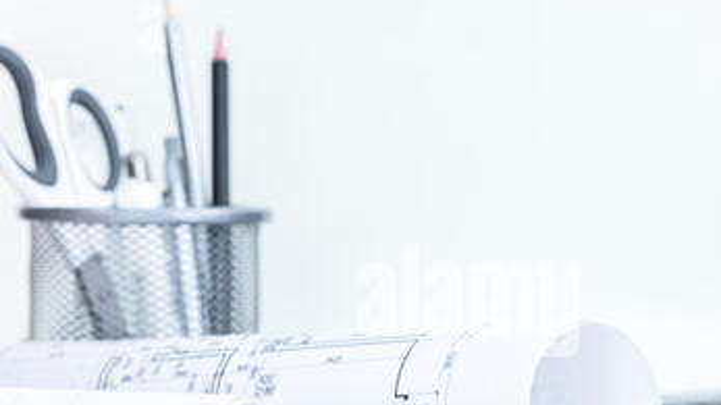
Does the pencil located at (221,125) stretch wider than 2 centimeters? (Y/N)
N.
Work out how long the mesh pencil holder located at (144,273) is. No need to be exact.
I make the mesh pencil holder located at (144,273) about 10 centimeters.
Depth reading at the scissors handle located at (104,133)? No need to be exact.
It's roughly 102 centimeters from the lens.
